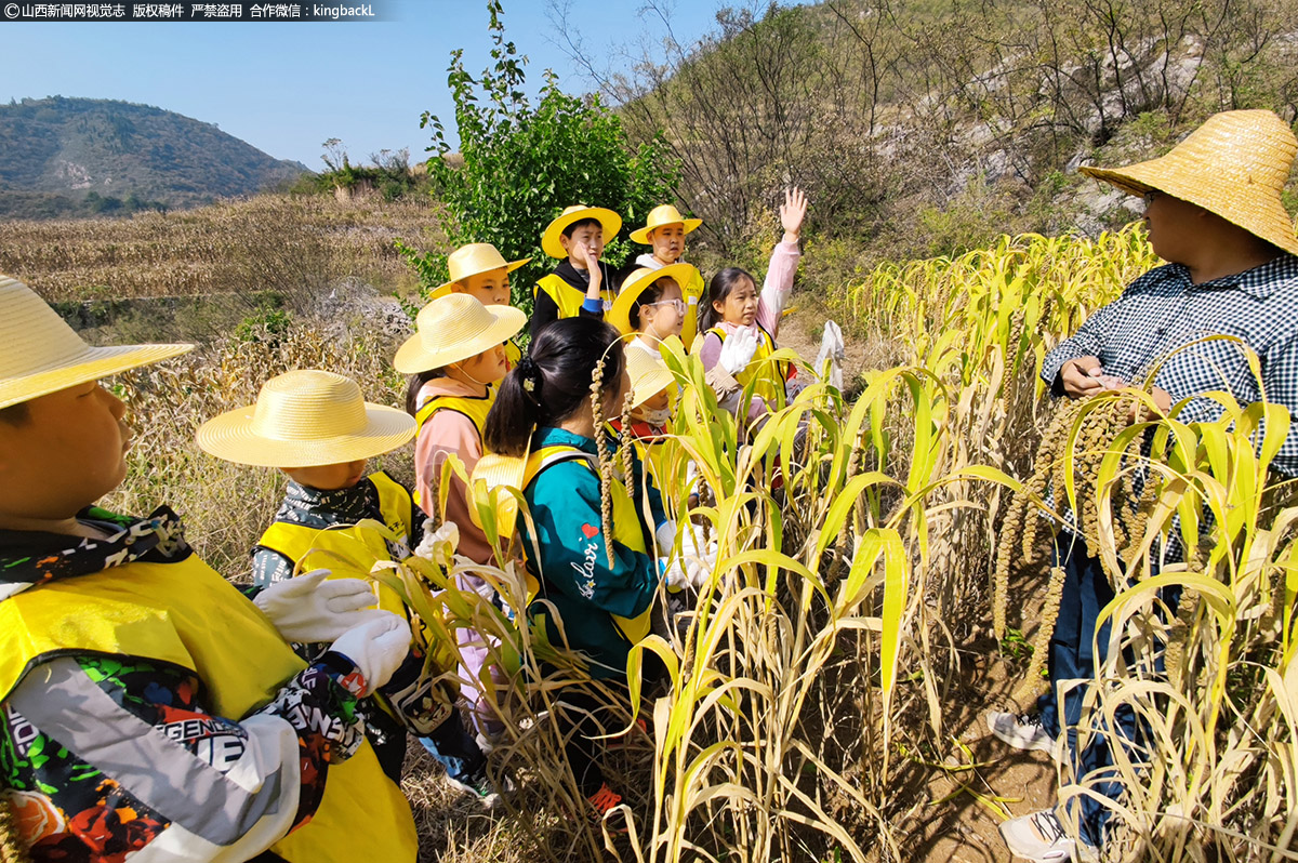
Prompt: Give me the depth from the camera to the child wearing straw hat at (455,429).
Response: 72 in

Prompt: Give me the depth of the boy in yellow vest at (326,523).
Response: 55 in

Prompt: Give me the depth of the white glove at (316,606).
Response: 44 in

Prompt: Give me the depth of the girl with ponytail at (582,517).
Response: 56 in

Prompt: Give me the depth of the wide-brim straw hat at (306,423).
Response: 56 in

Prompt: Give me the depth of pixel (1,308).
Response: 35 in

